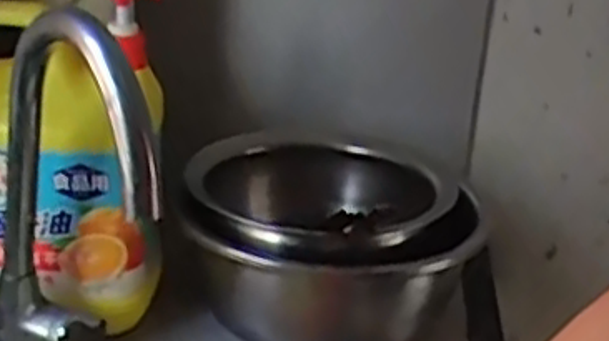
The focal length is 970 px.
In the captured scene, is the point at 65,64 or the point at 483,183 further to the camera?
the point at 483,183

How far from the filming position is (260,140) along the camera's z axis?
102.9 cm

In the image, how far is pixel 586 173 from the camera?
3.672ft

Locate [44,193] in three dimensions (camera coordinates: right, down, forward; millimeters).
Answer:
(-210, 19, 770)

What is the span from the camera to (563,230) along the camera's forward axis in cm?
114.6

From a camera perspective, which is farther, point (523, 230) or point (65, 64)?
point (523, 230)

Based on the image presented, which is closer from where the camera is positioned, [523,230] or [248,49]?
[248,49]

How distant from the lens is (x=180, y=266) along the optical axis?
88.6cm

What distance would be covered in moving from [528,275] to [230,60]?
44.2cm

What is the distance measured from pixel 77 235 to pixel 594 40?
0.574 meters

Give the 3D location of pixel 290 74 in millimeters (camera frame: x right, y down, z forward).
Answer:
(-16, -106, 1072)

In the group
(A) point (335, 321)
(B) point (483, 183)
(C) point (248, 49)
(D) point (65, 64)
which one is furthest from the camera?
(B) point (483, 183)

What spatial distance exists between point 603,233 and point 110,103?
744 millimetres

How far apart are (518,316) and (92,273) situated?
0.551 meters

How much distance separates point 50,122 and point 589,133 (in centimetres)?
61.5

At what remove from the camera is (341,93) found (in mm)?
1141

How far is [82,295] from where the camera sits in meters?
0.821

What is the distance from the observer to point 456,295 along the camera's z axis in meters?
0.889

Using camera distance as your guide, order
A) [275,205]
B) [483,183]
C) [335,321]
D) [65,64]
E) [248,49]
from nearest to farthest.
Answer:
[65,64] < [335,321] < [275,205] < [248,49] < [483,183]

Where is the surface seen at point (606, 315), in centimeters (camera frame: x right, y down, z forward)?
(13.9, 6.7, 45.2)

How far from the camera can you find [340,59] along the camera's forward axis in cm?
112.1

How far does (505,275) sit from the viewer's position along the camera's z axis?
1.152m

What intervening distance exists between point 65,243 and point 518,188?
0.559 metres
